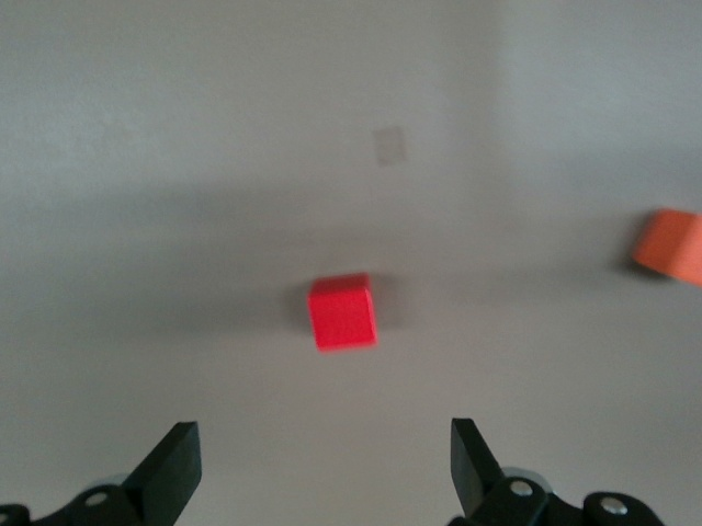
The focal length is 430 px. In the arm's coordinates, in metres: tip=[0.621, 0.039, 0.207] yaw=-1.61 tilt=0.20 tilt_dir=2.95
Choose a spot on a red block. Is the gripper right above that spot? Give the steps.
Red block: at (341, 312)
Going straight down, the gripper lands at: (347, 283)
Offset right in the picture ≈ -0.004 m
Offset up in the picture ≈ -0.019 m
Picture right, in the arm's axes = (cos(yaw), sin(yaw)) = (cos(-1.61), sin(-1.61)) = (-0.039, -0.999)
Picture up, in the arm's axes = (-sin(yaw), cos(yaw)) = (0.999, -0.039)
Move = offset right × picture right + offset up × picture up = -0.004 × (-0.039, -0.999) + (-0.019) × (0.999, -0.039) = (-0.019, 0.005) m
Target = tip + move = (0.621, 0.039) + (-0.019, 0.005) = (0.602, 0.044) m
Distance to move = √((-0.019)² + 0.005²) = 0.01965 m
Lined up (within 0.02 m)? 0.01965 < 0.02, so yes
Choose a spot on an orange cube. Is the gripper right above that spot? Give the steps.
Orange cube: at (670, 244)
Going straight down, the gripper lands at: (347, 283)
Offset right in the picture ≈ 0.257 m
Offset up in the picture ≈ 0.025 m
Picture right, in the arm's axes = (cos(yaw), sin(yaw)) = (cos(-1.61), sin(-1.61)) = (-0.039, -0.999)
Picture up, in the arm's axes = (-sin(yaw), cos(yaw)) = (0.999, -0.039)
Move = offset right × picture right + offset up × picture up = 0.257 × (-0.039, -0.999) + 0.025 × (0.999, -0.039) = (0.015, -0.258) m
Target = tip + move = (0.621, 0.039) + (0.015, -0.258) = (0.636, -0.219) m
Distance to move = √(0.015² + (-0.258)²) = 0.258 m
Lined up (within 0.02 m)? 0.258 ≥ 0.02, so no
